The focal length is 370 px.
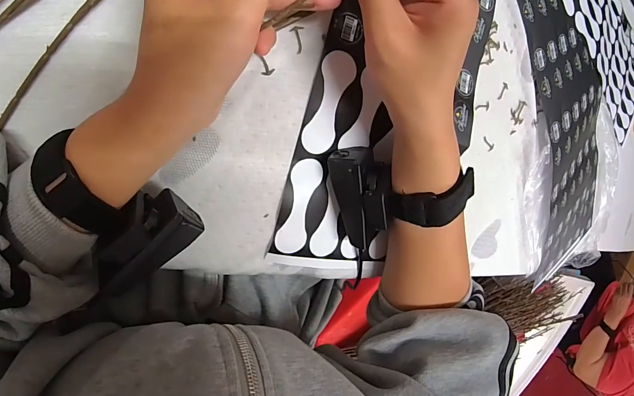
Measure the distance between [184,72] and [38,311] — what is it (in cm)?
15.0

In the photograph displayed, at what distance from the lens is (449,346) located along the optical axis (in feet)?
0.835

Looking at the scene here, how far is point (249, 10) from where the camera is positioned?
0.445 feet

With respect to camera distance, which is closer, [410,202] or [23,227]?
[23,227]

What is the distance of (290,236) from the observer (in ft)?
0.907

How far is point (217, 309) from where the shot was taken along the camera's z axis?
1.026 feet

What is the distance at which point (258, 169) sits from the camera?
9.99 inches

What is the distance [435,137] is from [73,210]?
20.3 centimetres

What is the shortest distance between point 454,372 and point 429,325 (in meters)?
0.042

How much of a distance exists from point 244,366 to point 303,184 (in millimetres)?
137

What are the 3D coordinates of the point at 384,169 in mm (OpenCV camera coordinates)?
(49, -20, 257)

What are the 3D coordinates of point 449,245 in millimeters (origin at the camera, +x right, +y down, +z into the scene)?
(100, 34, 259)

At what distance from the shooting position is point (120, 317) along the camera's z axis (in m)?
0.273

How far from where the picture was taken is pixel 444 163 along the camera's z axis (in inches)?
8.62

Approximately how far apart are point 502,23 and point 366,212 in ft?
0.731

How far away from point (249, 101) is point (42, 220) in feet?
0.474

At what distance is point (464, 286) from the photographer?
28.8cm

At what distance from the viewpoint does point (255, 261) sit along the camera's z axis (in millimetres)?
282

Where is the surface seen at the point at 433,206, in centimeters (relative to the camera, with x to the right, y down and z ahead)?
(7.7, 0.6, 23.1)
